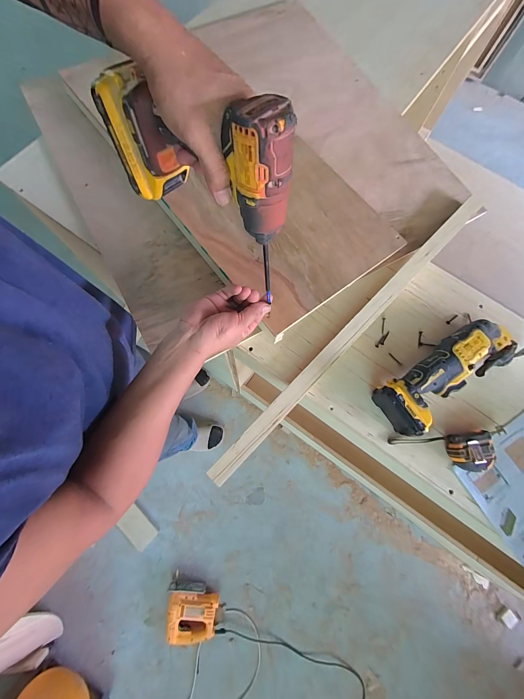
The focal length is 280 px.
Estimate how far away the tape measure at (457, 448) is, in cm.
46.3
